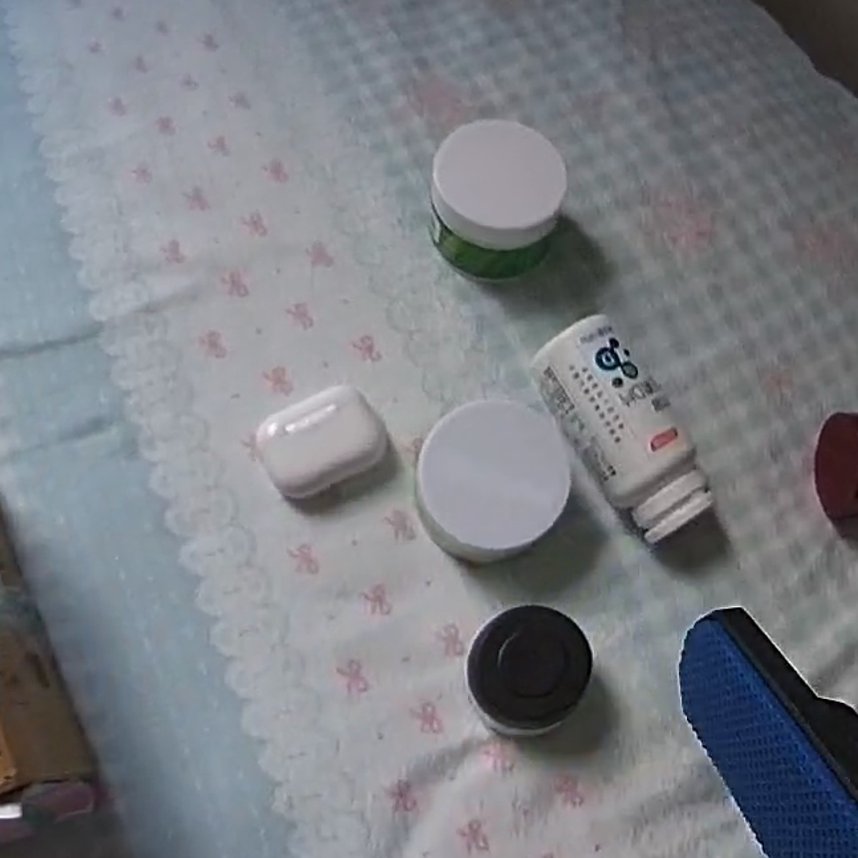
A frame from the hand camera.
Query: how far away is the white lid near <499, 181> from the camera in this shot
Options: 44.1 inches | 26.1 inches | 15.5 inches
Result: 15.5 inches
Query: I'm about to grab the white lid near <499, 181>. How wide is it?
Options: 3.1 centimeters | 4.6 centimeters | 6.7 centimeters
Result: 6.7 centimeters
